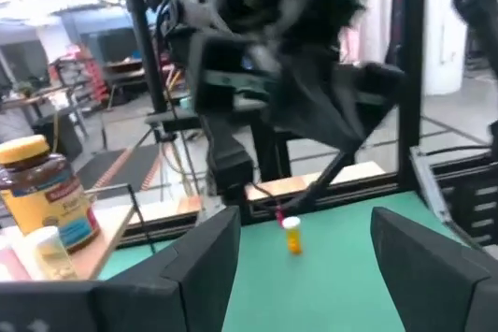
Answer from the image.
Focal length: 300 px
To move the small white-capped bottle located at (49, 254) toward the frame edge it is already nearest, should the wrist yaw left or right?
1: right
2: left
1: right
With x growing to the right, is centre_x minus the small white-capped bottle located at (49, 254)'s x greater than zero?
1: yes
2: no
1: yes
